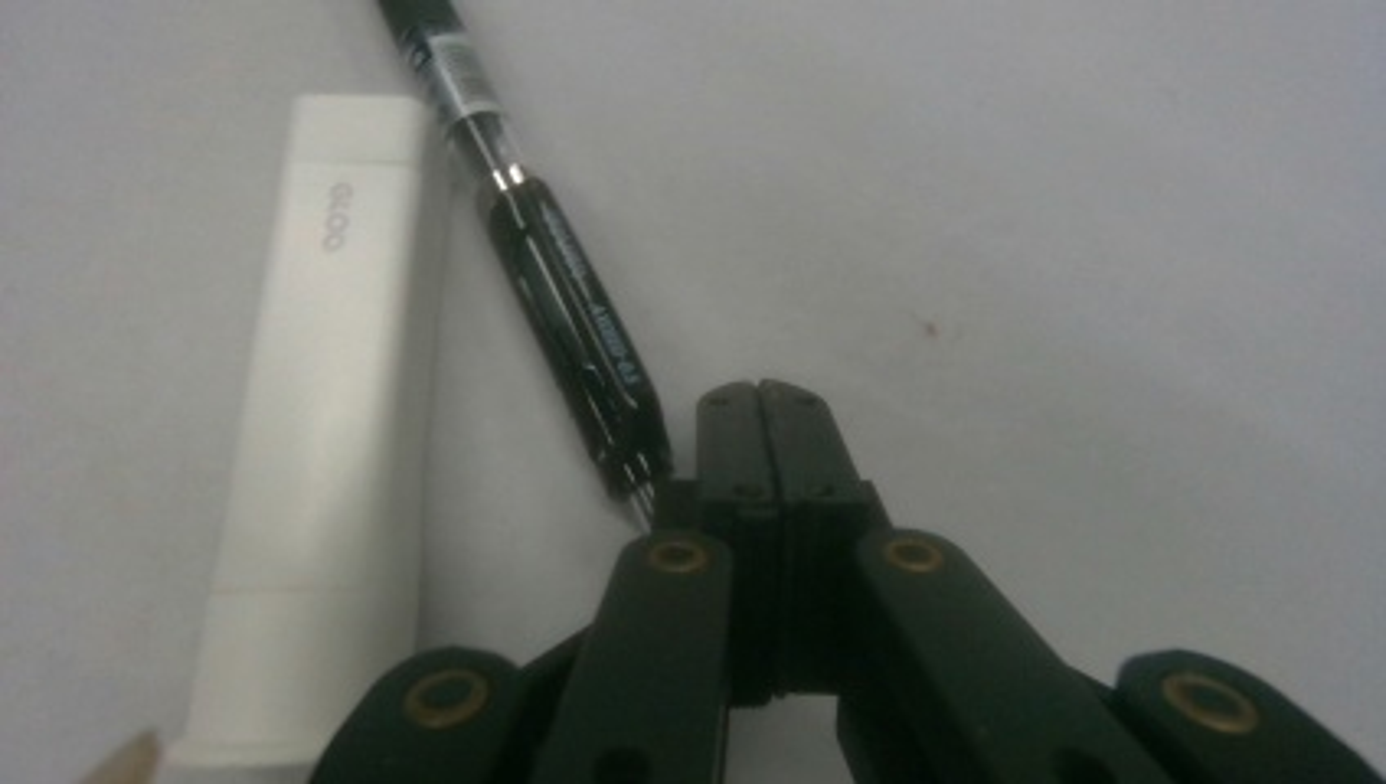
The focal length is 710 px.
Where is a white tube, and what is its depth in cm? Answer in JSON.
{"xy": [315, 586], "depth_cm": 8.2}
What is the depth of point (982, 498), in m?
0.12
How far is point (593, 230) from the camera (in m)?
0.12
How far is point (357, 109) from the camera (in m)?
0.10
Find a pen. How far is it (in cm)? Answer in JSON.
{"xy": [570, 311], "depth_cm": 11.1}
